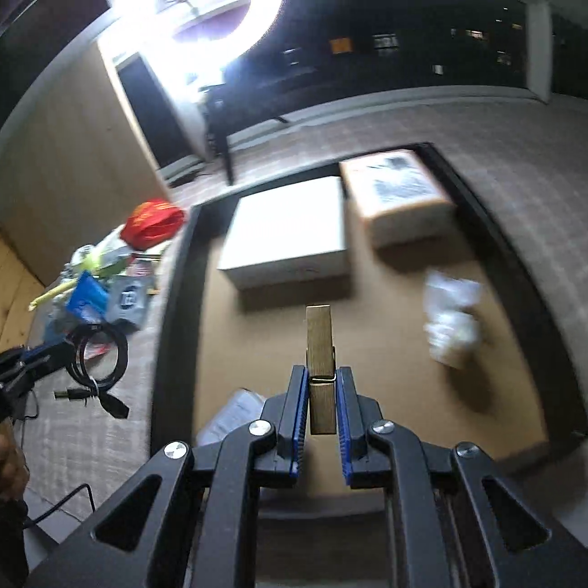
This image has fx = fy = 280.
Q: Does the wooden clothespin span less than 2.7 cm in width?
A) No
B) Yes
A: B
Q: Getting the white box seen at <287, 235> to the crumpled white packet means moving it which way on screen, right or left?
A) left
B) right
A: B
Q: Choose right or left: which side of the tan box seen at <395, 195> is the white box seen at <287, 235> on in the image?
A) right
B) left
A: B
Q: What 3D move in camera directions (left/right, up/down, forward/back) takes the wooden clothespin seen at <320, 358> to the position of the coil seen at <97, 360>?
A) right 32.5 cm, up 6.0 cm, forward 17.9 cm
B) left 32.5 cm, up 6.0 cm, forward 17.9 cm
C) left 32.5 cm, down 6.0 cm, forward 17.9 cm
D) right 32.5 cm, down 6.0 cm, forward 17.9 cm
A: C
Q: Which direction, right or left, would a robot push the container seen at <172, 317> to get it to the white box seen at <287, 235>?
A) left
B) right
A: B
Q: Relative to where the container seen at <172, 317> is, is the wooden clothespin closer to the lens or farther from it?
A) closer
B) farther
A: A
